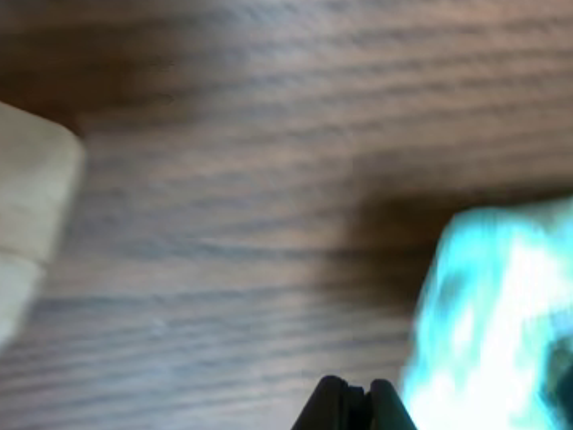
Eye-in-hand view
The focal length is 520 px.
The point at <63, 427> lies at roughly 14.6 cm from the camera.
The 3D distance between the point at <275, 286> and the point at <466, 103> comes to 7.3 cm.
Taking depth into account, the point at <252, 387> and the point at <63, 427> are 5.1 cm apart.
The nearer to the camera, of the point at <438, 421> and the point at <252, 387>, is the point at <438, 421>.
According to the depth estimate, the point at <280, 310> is 14.8 cm from the camera.
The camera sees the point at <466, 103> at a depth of 13.7 cm.
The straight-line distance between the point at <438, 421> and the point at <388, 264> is 4.5 cm.
